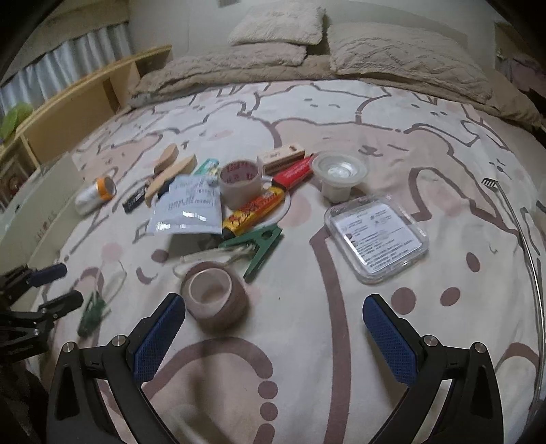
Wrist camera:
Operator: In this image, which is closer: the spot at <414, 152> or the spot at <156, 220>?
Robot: The spot at <156, 220>.
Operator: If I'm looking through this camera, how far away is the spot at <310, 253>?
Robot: About 16.0 cm.
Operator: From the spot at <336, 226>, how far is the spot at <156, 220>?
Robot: About 14.8 cm.
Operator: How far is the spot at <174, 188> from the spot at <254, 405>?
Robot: About 19.3 cm.
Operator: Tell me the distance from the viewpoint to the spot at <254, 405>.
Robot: About 9.3 cm.
